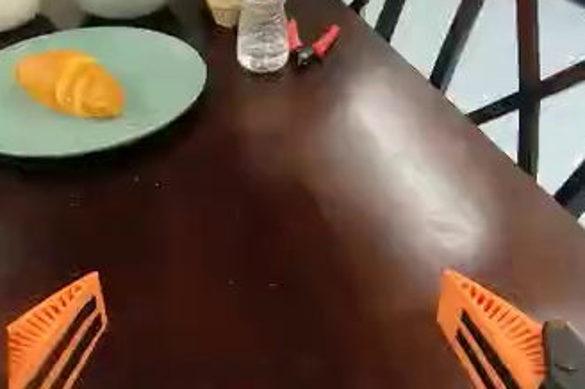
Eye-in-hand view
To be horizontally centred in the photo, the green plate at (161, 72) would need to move right.
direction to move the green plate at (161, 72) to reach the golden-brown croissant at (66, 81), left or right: left
